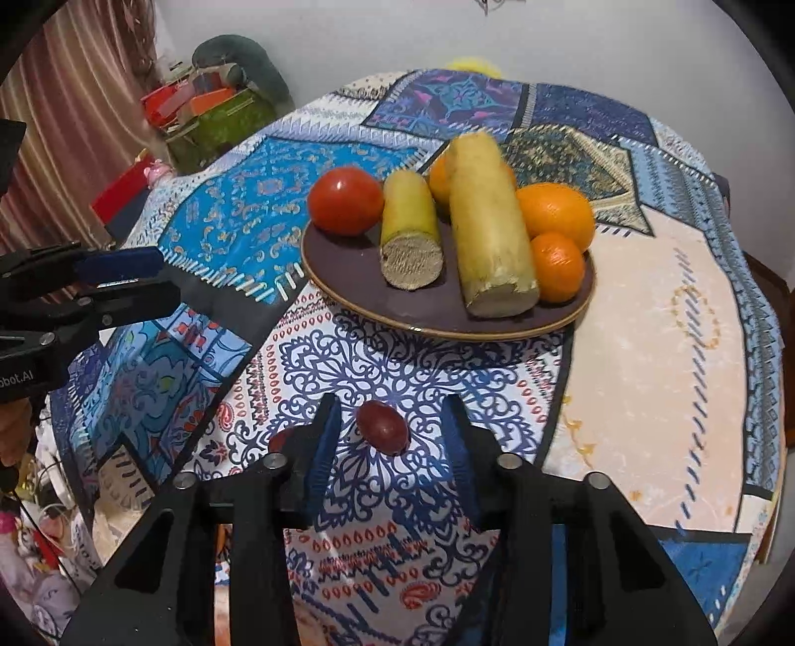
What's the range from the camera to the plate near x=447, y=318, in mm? 148 mm
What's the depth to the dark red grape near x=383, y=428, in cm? 13.0 cm
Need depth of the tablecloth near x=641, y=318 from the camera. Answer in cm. 14.6 cm
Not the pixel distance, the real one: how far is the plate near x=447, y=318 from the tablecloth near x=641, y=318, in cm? 13.2 cm
